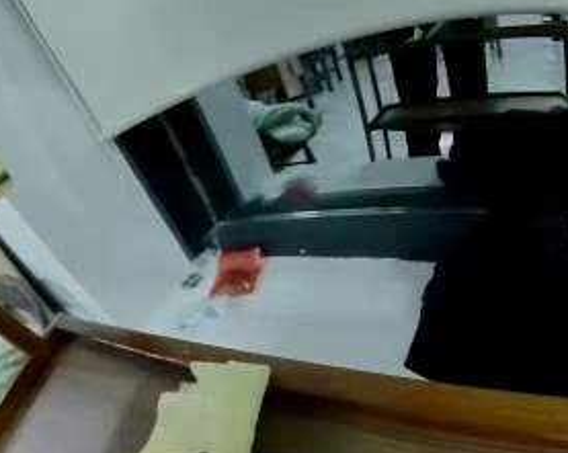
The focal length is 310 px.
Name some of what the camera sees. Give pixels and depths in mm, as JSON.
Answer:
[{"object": "pale yellow cloth", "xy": [218, 443], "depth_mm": 91}]

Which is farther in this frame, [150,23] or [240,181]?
[240,181]

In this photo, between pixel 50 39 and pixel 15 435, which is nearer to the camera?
pixel 15 435

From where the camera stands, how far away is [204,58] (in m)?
0.376

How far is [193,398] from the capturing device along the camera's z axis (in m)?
0.114

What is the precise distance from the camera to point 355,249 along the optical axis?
59.7 centimetres

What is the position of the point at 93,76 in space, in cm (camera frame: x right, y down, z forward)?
(-30.1, -26.7, 45.6)

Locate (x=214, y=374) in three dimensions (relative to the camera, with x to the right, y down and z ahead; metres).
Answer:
(-0.028, 0.061, 0.117)

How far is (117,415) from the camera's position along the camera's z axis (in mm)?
125

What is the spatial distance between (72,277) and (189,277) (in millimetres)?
280

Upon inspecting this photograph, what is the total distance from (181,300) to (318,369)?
0.616 metres

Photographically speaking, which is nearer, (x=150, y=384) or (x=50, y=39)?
(x=150, y=384)

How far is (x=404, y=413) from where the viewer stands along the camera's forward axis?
0.281ft

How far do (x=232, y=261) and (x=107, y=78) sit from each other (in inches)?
17.13

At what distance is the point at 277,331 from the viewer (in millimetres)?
500

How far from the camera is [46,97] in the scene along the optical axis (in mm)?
452

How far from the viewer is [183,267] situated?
0.723 m

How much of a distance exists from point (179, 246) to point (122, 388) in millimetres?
598
